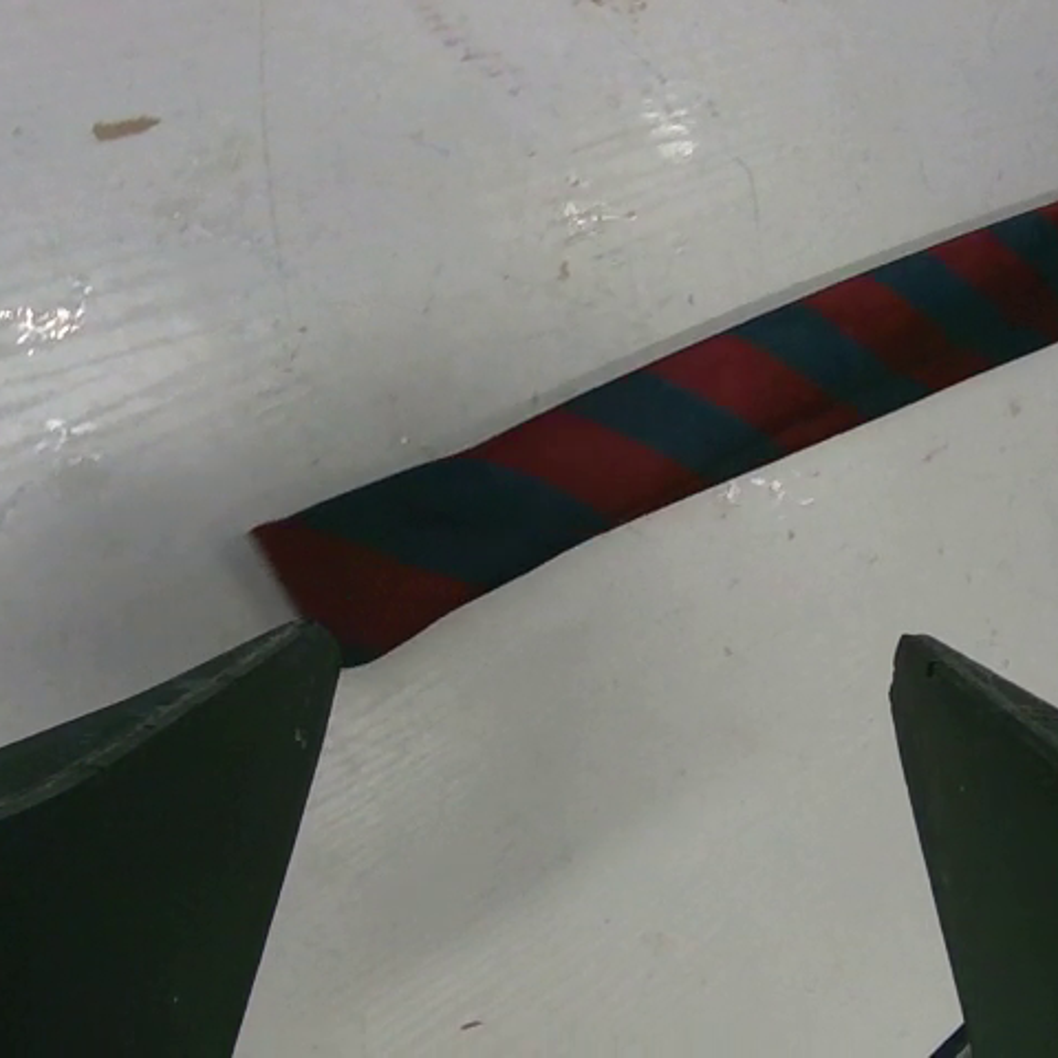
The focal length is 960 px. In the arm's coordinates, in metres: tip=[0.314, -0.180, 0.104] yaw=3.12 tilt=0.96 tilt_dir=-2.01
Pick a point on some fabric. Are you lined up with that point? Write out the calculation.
Fabric: at (408, 545)
Where the gripper would land if it went straight down: (429, 598)
Error right in the image ≈ -0.005 m
Error up in the image ≈ 0.013 m
Image right, in the arm's axes = (cos(yaw), sin(yaw)) = (cos(3.12), sin(3.12)) = (-1.000, 0.022)
Image up, in the arm's axes = (-sin(yaw), cos(yaw)) = (-0.022, -1.000)
Move = error right × image right + error up × image up = -0.005 × (-1.000, 0.022) + 0.013 × (-0.022, -1.000) = (0.005, -0.013) m
Goal = tip + move = (0.314, -0.180) + (0.005, -0.013) = (0.319, -0.193) m
Distance to move = √(0.005² + (-0.013)²) = 0.014 m
Lined up (within 0.02 m)? 0.014 < 0.02, so yes
